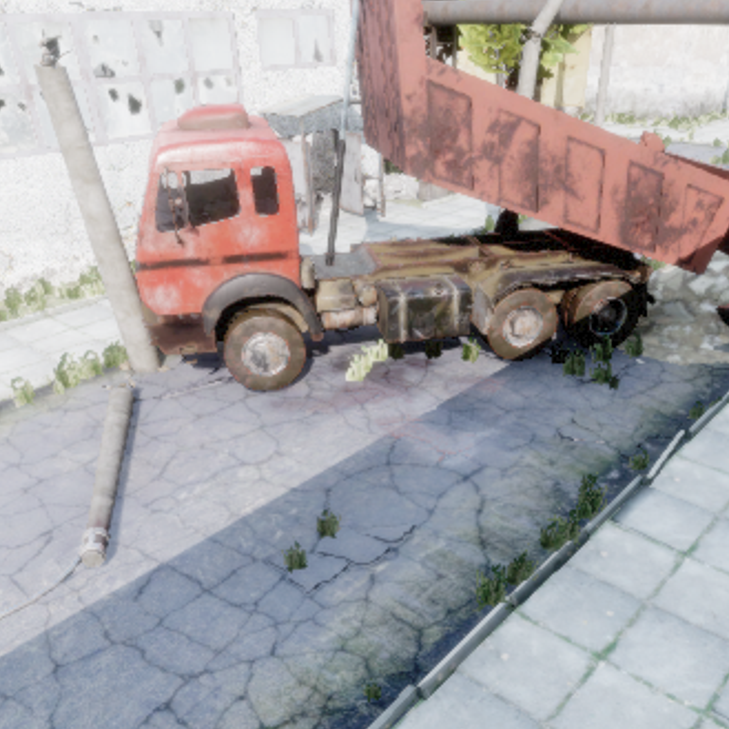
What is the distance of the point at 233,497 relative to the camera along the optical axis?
29.7 ft

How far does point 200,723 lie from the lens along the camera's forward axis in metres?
5.88

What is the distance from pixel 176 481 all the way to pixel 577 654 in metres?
5.62

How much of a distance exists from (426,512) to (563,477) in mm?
1994

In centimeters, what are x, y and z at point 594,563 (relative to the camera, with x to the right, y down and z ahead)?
(258, 224, 753)

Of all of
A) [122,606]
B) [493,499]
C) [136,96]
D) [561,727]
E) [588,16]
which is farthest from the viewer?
[136,96]

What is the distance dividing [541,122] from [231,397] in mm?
6215

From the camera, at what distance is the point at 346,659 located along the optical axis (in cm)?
646

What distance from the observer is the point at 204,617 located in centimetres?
709

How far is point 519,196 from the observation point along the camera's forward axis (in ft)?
36.4

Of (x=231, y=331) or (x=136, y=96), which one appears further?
(x=136, y=96)

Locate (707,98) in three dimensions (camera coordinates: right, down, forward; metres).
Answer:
(17.95, -13.50, 38.60)

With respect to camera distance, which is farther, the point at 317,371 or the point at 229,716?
the point at 317,371

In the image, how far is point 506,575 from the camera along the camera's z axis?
7.44m

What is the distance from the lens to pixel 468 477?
9235 mm

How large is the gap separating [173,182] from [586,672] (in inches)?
629

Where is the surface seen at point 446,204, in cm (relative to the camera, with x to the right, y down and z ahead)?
(265, -485, 2344)

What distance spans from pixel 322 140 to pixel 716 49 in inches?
953

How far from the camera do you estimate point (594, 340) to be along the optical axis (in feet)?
41.2

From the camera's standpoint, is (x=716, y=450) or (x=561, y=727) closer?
(x=561, y=727)

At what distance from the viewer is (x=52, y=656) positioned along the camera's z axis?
670 centimetres

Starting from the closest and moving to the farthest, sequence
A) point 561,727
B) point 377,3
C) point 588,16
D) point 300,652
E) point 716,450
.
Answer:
point 561,727 → point 300,652 → point 716,450 → point 377,3 → point 588,16

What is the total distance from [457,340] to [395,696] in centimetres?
833
